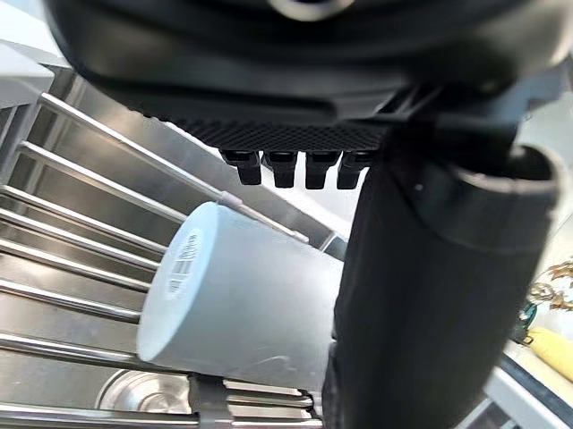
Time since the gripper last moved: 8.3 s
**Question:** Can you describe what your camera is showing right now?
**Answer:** My black gripper is above a metal sink with a rack of metal bars, where a pale, cup-like object lies on its side.

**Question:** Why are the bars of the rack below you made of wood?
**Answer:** They aren't; they look like metal.

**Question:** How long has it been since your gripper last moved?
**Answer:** 8.3 seconds

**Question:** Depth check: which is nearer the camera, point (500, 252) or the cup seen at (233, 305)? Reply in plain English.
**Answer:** Point (500, 252), I think.

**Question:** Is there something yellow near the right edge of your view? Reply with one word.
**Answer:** Yes

